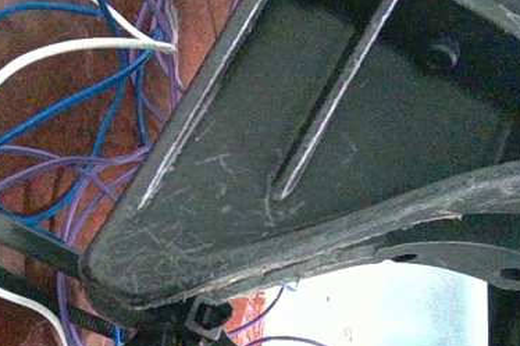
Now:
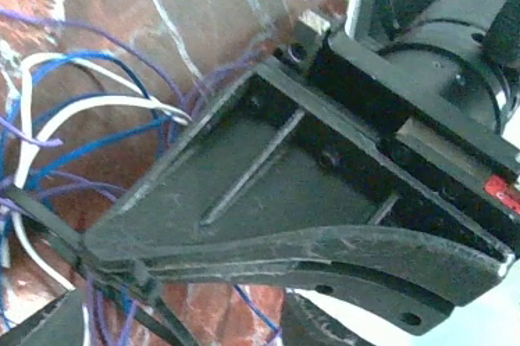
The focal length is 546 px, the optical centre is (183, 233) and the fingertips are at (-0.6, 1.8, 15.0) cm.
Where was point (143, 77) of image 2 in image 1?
out of view
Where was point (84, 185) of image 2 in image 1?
[47, 164]
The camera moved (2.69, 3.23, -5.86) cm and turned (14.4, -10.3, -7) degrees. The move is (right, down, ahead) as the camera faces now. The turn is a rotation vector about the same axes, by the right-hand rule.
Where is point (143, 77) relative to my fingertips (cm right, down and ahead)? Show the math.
Match in image 1: out of view, so can't triangulate
Depth ≈ 24.4 cm
Right of the camera = (x − centre x) × depth / focal length = (143 − 183) × 24.4 / 546 = -1.8 cm
Down from the camera = (y − centre y) × depth / focal length = (77 − 233) × 24.4 / 546 = -7.0 cm
From the fingertips = (right, down, depth) − fingertips = (-1.8, -7.0, 24.4) − (-0.6, 1.8, 15.0) = (-1.2, -8.8, 9.4) cm
Would closing now pinch that exact spot? no
